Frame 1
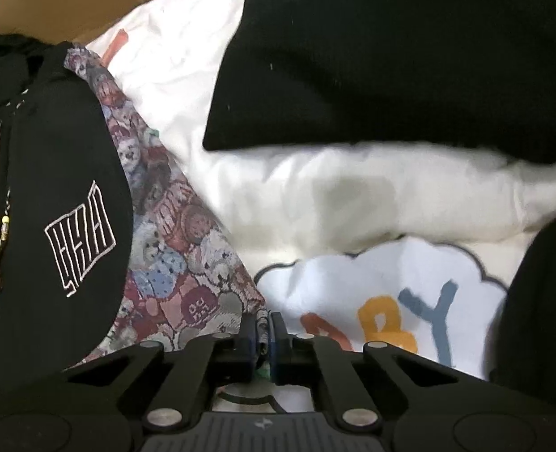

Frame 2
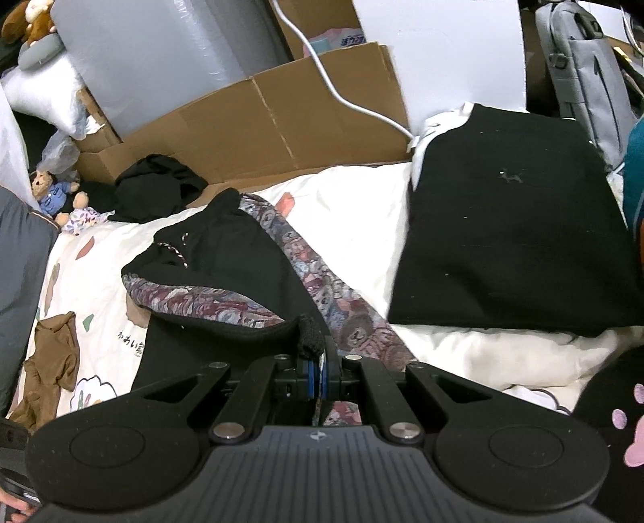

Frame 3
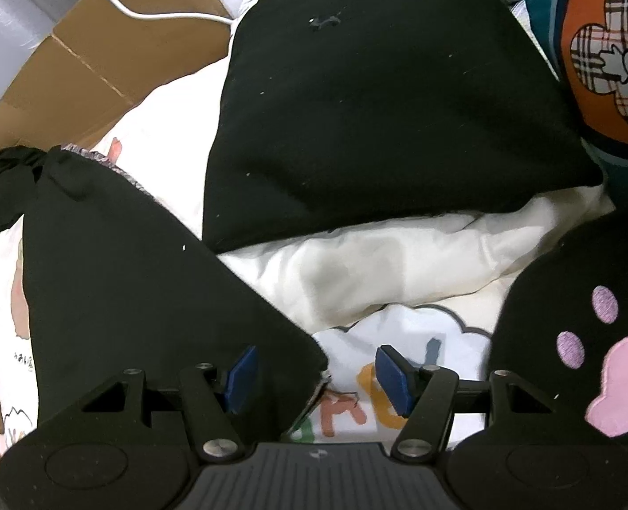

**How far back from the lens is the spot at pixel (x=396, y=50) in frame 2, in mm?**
327 millimeters

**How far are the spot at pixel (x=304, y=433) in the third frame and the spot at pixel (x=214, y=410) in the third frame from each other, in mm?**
151 millimeters

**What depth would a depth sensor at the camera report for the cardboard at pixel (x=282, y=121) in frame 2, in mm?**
487 millimeters

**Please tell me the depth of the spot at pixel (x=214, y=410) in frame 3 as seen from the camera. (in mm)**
68 millimeters

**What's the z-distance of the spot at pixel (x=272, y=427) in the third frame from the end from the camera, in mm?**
53 millimeters

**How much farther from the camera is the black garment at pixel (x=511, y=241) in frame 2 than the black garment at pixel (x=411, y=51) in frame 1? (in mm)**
87 millimeters

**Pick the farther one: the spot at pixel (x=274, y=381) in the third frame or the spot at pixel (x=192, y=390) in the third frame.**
The spot at pixel (x=274, y=381) in the third frame

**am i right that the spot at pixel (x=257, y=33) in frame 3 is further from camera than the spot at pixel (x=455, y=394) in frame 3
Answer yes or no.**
Yes

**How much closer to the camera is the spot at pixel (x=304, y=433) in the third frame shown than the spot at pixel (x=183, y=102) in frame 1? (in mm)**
70 millimeters

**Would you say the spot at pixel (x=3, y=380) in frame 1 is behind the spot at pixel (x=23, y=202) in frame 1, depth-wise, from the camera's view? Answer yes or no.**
No

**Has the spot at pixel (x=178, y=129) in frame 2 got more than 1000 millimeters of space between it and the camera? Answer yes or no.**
No

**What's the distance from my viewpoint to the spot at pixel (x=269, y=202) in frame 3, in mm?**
211 millimeters

